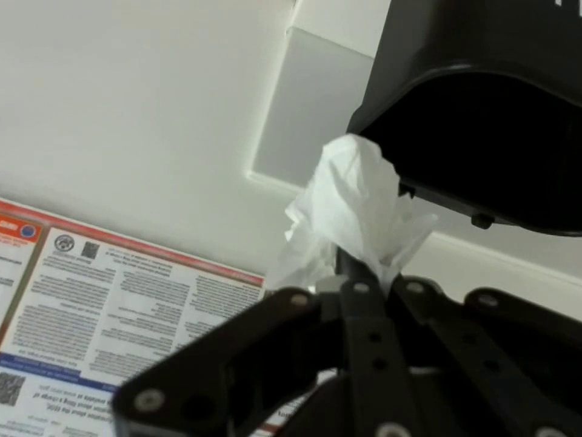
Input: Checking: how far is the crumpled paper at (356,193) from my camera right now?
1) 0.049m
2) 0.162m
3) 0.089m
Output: 2)
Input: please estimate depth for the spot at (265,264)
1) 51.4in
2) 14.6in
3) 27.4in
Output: 2)
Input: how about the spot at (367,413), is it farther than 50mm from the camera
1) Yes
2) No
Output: 1)
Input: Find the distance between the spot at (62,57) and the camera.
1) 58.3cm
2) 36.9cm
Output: 2)
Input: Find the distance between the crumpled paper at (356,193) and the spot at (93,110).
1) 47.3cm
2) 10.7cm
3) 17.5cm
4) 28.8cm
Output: 4)
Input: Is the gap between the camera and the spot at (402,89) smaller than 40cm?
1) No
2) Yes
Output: 2)
